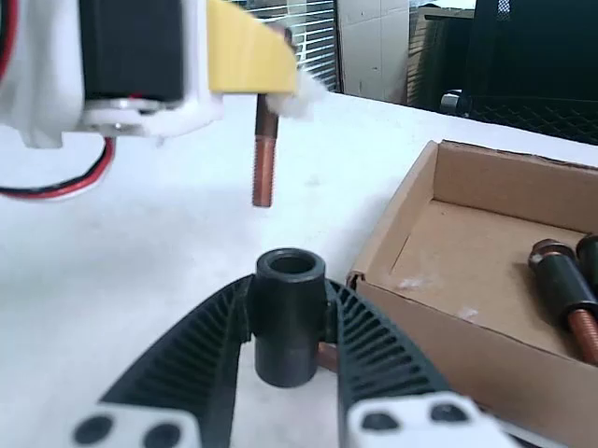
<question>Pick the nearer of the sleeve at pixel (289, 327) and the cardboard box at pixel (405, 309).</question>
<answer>the sleeve</answer>
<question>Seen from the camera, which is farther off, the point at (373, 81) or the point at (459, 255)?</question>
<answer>the point at (373, 81)</answer>
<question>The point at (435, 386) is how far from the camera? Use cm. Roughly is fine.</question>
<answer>9 centimeters</answer>
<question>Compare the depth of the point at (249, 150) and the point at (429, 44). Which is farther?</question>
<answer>the point at (429, 44)</answer>
